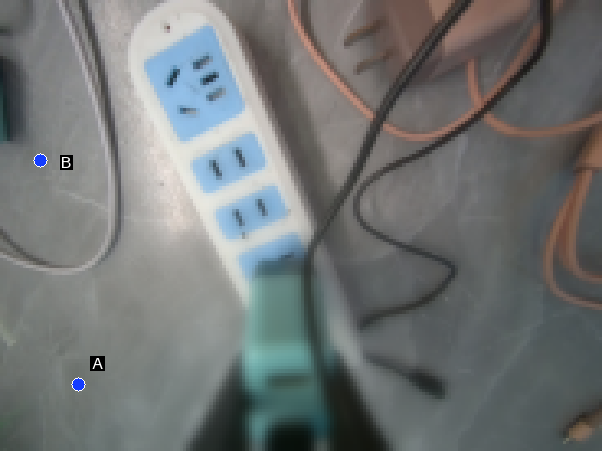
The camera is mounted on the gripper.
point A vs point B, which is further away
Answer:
point A
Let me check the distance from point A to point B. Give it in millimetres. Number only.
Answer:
164
